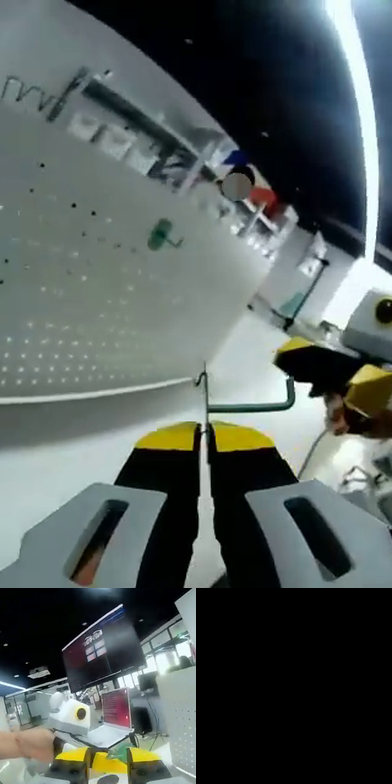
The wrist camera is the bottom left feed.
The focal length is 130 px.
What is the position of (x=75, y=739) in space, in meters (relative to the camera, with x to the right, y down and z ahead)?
(-0.042, 0.098, 0.225)

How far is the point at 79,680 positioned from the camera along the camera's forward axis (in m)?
0.881

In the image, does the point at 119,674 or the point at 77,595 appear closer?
the point at 119,674

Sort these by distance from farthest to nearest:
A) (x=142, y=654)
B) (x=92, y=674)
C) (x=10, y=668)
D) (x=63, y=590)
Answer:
(x=10, y=668), (x=63, y=590), (x=92, y=674), (x=142, y=654)

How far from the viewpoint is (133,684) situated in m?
5.045

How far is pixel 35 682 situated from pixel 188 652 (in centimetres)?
545.3

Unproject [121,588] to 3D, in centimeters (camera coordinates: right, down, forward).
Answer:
(38.4, -172.0, 181.9)

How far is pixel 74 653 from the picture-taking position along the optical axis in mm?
876

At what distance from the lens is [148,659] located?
4853 mm

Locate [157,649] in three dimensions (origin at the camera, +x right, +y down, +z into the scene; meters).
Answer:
(2.114, -1.307, 4.177)

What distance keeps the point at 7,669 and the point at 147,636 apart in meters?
5.084

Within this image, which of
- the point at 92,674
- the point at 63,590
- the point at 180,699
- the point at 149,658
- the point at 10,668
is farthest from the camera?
the point at 149,658

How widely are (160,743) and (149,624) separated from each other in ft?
10.580

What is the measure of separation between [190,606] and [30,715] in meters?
5.892

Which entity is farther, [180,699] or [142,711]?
[142,711]

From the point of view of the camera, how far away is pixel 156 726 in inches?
94.93

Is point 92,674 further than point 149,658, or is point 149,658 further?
point 149,658

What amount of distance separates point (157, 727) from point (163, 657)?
2.661m

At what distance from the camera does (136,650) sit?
56.7 cm

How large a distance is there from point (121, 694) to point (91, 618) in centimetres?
234.3

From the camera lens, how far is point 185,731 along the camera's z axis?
1.029 ft

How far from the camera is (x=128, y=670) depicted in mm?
620

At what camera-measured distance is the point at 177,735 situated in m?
0.353
